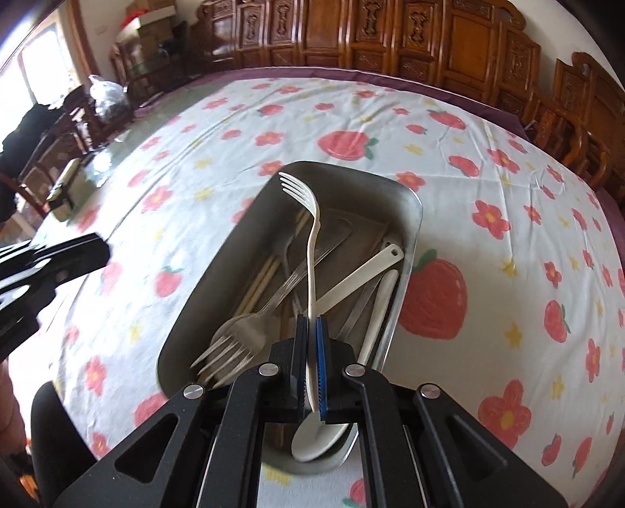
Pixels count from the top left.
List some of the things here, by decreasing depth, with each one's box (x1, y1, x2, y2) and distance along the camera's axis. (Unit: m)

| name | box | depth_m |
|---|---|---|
| gray metal tray | [157, 161, 423, 474] | 0.202 |
| wooden chopstick | [234, 209, 311, 317] | 0.200 |
| metal knife | [336, 272, 384, 342] | 0.187 |
| silver metal fork | [191, 219, 351, 387] | 0.155 |
| white spoon | [291, 270, 398, 462] | 0.114 |

